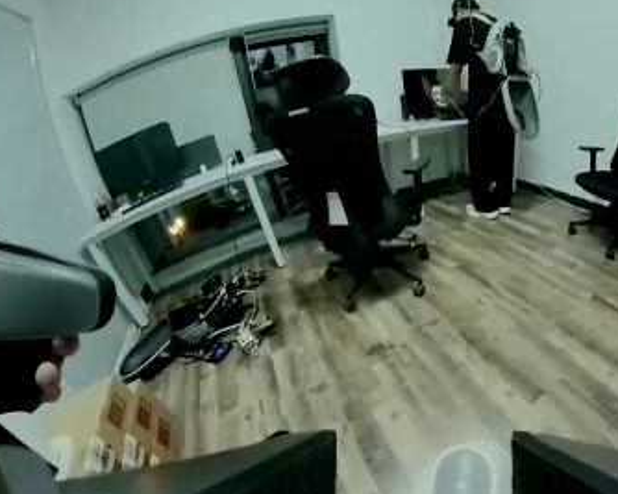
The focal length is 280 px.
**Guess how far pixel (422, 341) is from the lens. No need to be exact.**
Roughly 4 feet.

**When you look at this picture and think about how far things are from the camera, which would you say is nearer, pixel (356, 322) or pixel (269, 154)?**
Pixel (356, 322).

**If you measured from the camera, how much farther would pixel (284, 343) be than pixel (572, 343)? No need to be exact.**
Roughly 2 feet.

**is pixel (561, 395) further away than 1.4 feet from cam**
Yes.

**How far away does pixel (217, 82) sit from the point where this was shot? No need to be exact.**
Roughly 8 feet.

